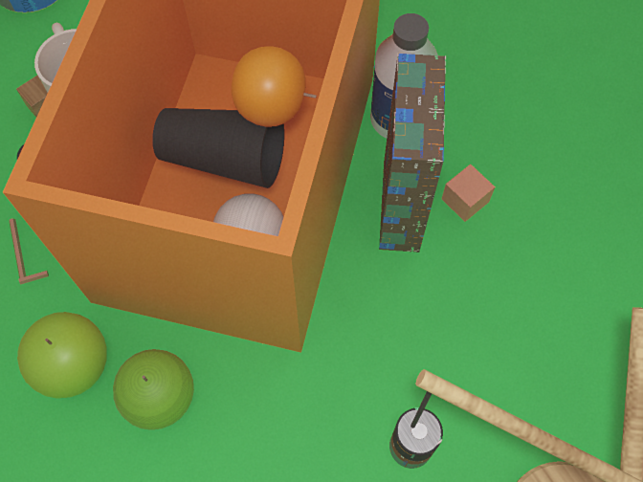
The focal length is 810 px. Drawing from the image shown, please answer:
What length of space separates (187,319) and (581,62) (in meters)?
0.485

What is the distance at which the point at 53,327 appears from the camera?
0.661 metres

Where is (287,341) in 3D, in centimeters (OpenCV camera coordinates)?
(-2.9, 8.7, 69.7)

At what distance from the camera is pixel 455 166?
794mm

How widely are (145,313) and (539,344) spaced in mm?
353

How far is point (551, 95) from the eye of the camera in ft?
2.714

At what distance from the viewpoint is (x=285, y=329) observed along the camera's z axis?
66.5 centimetres

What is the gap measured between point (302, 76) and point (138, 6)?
15.3 cm

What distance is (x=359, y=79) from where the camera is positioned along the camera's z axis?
700mm

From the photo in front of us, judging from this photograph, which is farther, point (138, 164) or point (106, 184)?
point (138, 164)

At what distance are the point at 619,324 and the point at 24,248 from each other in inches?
21.86

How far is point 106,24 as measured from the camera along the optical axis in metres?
0.614

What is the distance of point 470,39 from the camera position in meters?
0.856

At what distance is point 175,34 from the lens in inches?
30.43

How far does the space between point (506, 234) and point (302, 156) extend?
291 mm

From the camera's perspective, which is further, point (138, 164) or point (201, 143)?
point (138, 164)

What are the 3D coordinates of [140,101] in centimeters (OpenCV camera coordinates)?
(-16.2, -12.5, 71.9)

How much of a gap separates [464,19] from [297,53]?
0.195 m

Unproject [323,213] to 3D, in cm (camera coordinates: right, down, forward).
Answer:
(0.2, -2.2, 65.3)

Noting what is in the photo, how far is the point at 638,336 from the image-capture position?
1.676ft
